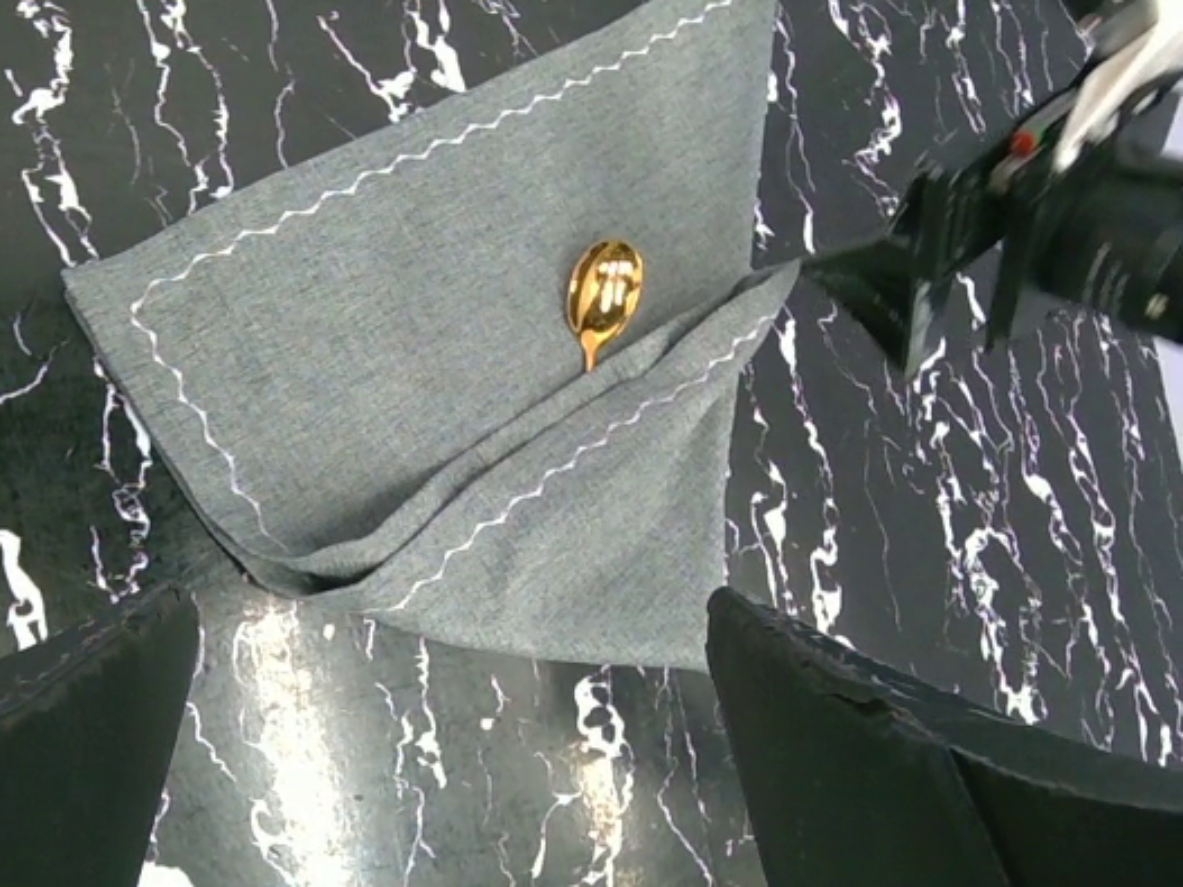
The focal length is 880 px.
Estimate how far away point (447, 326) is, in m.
0.428
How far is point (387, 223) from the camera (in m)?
0.419
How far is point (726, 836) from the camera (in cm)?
47.1
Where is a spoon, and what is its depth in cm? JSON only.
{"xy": [602, 293], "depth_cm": 44.4}
